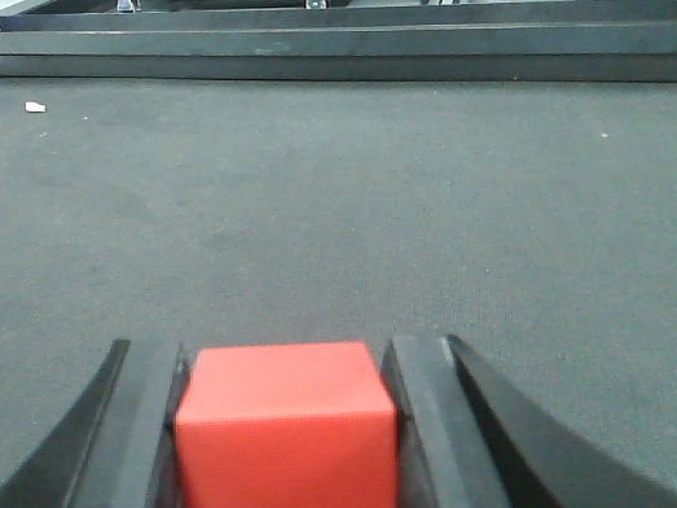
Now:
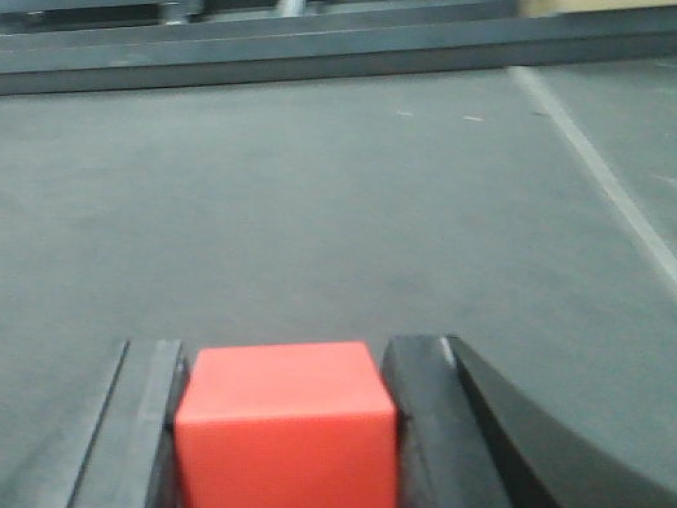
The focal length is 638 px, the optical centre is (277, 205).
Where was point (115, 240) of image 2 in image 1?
[253, 266]
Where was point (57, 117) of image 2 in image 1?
[194, 107]
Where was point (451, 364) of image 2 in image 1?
on the gripper
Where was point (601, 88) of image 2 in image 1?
out of view
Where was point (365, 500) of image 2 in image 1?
moved
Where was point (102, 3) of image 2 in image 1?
out of view
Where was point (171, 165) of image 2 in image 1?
[316, 176]
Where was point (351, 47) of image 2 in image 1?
[533, 46]
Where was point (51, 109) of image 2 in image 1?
[187, 97]
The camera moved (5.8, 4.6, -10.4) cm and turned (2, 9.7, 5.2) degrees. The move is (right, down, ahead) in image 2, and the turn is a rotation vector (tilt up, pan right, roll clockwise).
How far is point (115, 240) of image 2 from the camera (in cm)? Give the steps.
Same point in image 1: (253, 266)
Lens distortion: small
Without the rotation = (253, 266) rotated by (-2, -9.7, -5.2) degrees = (150, 297)
Parallax in y = 297 - 240 = 57 px
Pixels from centre = 297 - 205 = 92 px
Depth = (focal length * move down - pixels from centre * move ahead) / parallax = (638 * 4.6 - 92 * (-10.4)) / 57 = (2934.8 - (-956.8)) / 57 = 3891.6 / 57 = 68.3 cm
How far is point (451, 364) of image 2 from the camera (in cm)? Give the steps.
Same point in image 1: it moves with the camera, so can't triangulate
Depth by eye ≈ 10.0 cm
